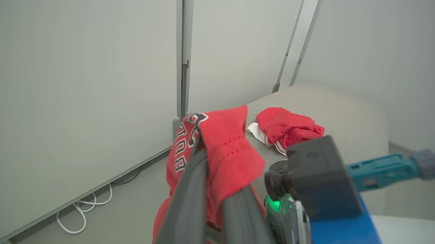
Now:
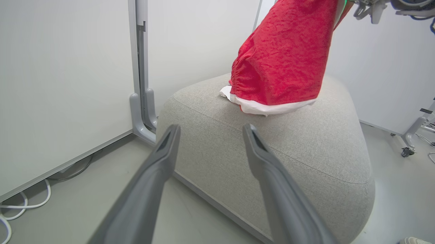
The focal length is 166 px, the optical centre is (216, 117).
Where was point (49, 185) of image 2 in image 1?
[111, 188]
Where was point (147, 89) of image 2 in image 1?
[187, 112]
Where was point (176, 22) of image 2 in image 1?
[213, 56]
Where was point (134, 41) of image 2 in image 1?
[179, 77]
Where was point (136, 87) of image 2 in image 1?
[178, 111]
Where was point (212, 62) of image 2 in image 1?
[244, 83]
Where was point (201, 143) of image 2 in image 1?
hidden
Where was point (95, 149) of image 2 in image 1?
[145, 161]
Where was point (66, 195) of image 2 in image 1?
[122, 196]
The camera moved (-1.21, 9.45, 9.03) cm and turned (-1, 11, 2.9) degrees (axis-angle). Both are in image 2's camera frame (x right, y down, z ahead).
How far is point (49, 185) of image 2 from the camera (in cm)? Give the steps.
Match in image 1: (111, 188)
Lens distortion: too large to triangulate
Estimated depth ≈ 51.4 cm
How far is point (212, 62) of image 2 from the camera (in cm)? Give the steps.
Match in image 1: (244, 83)
Lens distortion: small
With the camera's turn undone = (244, 83) rotated by (1, -11, -2.9) degrees = (210, 80)
Shift in y = 80 − 62 = 18 px
Pixels from centre = 80 − 117 = -37 px
Depth = (focal length × move down − pixels from centre × move ahead) ÷ shift = (166 × 9.45 − (-37) × 9.03) ÷ 18 = (1568.7 − (-334.11)) ÷ 18 = 1902.81 ÷ 18 = 105.7 cm
